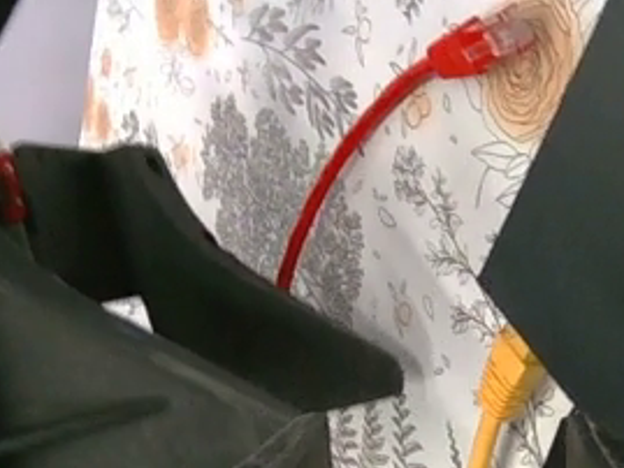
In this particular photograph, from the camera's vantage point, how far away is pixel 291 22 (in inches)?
14.05

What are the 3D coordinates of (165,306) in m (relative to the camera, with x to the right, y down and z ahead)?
(-0.046, 0.024, 0.299)

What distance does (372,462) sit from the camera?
1.023 ft

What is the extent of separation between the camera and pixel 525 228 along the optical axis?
19.8 centimetres

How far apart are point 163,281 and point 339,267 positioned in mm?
64

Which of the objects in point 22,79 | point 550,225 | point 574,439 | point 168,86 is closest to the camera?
point 574,439

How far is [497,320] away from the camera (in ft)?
0.813

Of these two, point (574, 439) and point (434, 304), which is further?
point (434, 304)

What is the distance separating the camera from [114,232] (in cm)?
30.2

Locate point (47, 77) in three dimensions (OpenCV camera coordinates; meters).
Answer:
(-0.171, -0.101, 0.642)

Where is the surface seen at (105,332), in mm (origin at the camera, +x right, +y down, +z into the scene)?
(-44, 22, 207)

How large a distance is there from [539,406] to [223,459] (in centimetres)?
8.5

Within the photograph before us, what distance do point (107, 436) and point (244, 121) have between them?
0.212m

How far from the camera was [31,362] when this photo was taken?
0.701 feet

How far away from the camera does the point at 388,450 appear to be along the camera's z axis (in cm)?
30.2

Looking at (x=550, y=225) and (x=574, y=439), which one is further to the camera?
(x=550, y=225)

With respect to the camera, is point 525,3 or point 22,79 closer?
point 525,3

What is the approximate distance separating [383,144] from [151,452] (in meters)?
0.134

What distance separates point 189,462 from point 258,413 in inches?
0.78

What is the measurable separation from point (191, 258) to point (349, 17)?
3.84 inches

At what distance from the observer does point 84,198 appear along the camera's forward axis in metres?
0.294

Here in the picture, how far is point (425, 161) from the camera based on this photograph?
0.278m

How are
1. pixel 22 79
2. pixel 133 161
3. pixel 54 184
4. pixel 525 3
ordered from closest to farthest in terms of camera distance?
pixel 525 3, pixel 54 184, pixel 133 161, pixel 22 79
